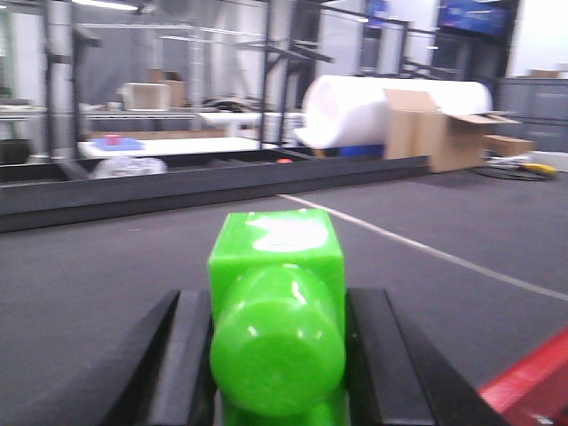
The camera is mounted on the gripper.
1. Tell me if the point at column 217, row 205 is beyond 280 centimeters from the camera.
No
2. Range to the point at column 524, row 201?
Maybe 137.4 centimeters.
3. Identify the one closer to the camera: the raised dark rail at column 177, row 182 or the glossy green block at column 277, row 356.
The glossy green block, it seems.
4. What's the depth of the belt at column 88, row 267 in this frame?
It's roughly 78.2 centimeters from the lens.
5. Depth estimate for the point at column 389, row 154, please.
The point at column 389, row 154 sits about 174.3 centimeters away.
